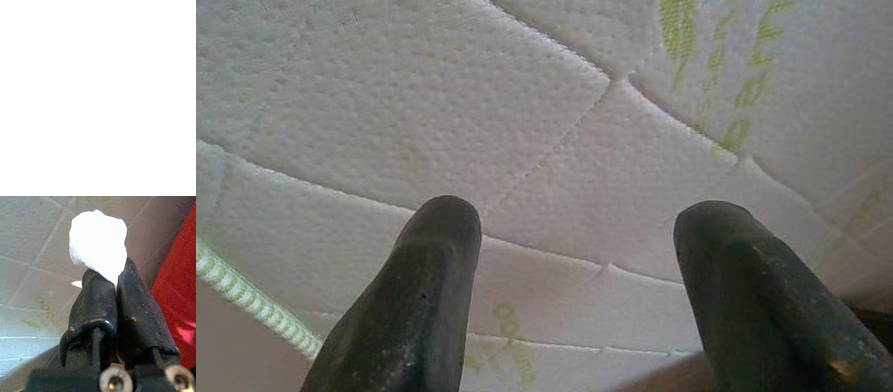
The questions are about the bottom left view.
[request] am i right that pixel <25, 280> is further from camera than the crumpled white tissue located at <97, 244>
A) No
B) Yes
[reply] B) Yes
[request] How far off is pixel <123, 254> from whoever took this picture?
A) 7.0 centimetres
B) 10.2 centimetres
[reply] A) 7.0 centimetres
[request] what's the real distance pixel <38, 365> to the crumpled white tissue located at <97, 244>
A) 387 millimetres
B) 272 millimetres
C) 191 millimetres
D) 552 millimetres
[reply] D) 552 millimetres
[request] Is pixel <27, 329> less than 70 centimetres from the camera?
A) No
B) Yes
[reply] B) Yes
